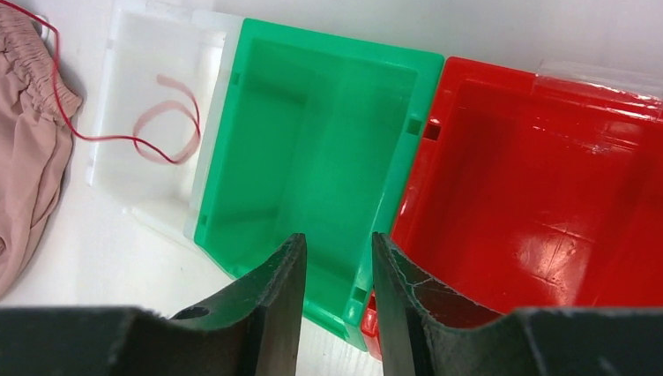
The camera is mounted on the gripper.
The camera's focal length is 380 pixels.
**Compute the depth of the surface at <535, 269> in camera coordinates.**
The depth is 228 mm.

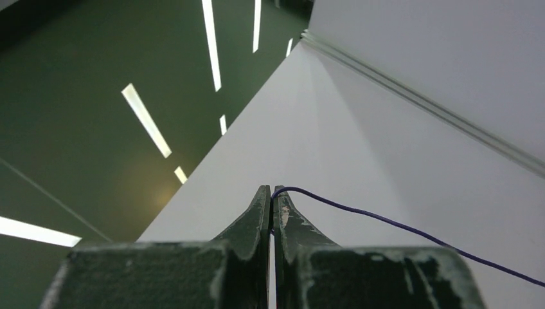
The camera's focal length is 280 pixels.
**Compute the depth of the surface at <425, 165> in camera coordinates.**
The depth is 788 mm.

